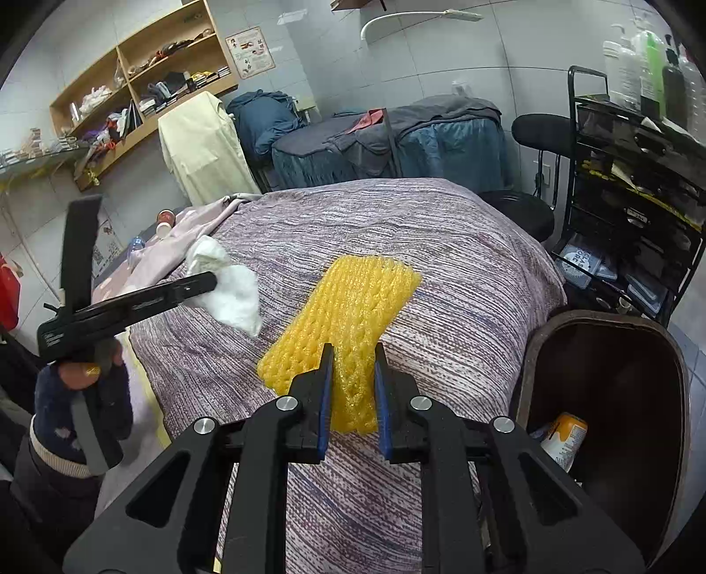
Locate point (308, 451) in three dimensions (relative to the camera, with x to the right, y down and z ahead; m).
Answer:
(-0.012, 0.045, 0.063)

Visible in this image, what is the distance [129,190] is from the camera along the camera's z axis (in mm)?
1539

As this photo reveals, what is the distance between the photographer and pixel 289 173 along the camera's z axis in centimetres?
165.3

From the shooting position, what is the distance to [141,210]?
1.675m

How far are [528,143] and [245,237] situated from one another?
2.956 ft

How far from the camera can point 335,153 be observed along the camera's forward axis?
829 mm

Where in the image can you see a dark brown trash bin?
(618, 380)

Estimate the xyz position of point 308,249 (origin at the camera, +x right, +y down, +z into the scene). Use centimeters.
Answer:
(-5.7, -4.5, 33.0)

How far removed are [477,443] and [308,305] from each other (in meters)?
0.116

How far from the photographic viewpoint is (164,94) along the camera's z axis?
118.4 centimetres

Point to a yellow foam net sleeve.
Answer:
(349,309)

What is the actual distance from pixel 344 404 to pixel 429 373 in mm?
75

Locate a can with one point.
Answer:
[565,437]

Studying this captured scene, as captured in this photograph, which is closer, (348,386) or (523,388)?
(348,386)

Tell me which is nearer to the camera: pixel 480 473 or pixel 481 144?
pixel 480 473

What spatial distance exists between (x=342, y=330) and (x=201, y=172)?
1.647 metres

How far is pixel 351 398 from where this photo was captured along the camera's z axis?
0.362ft

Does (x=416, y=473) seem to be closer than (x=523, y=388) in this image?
Yes

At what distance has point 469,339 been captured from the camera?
172 millimetres

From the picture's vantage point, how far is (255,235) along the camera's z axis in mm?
455
